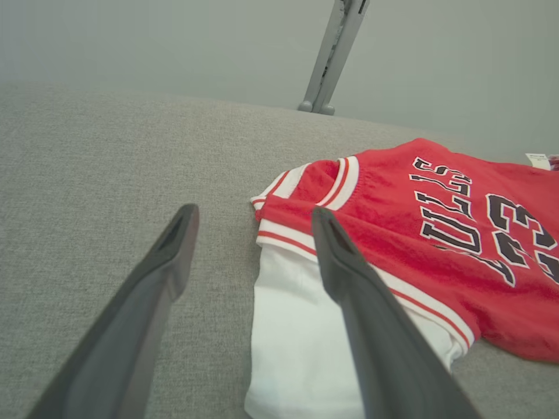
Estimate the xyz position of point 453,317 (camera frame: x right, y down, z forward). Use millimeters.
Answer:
(108, 67, 189)

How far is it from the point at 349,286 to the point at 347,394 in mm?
103

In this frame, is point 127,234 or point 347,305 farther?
point 127,234

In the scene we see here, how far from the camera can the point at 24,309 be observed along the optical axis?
139 millimetres

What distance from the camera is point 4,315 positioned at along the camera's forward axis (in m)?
0.134

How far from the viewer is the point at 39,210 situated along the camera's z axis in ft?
0.590

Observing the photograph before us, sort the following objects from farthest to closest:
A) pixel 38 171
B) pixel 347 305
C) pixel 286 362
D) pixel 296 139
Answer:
1. pixel 296 139
2. pixel 38 171
3. pixel 286 362
4. pixel 347 305

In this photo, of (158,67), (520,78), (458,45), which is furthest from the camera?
(520,78)

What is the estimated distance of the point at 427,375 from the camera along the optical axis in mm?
58

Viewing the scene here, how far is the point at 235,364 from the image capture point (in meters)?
0.155

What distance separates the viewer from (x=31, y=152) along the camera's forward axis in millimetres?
215

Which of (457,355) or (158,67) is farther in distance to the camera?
(158,67)

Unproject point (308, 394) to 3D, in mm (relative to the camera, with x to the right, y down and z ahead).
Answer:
(14, 91, 144)

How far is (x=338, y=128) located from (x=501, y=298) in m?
0.262

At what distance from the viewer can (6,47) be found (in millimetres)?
534

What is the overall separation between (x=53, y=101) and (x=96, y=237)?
0.217 m

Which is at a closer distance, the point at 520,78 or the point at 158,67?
the point at 158,67

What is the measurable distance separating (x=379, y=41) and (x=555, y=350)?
0.729 m

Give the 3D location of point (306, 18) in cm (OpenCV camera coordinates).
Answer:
(6.3, -44.3, 64.7)

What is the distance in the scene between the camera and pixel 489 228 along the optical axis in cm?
28.2

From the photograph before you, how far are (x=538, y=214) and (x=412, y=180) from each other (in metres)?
0.169

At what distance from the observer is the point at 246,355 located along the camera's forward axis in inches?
6.28

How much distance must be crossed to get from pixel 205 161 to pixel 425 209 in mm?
202
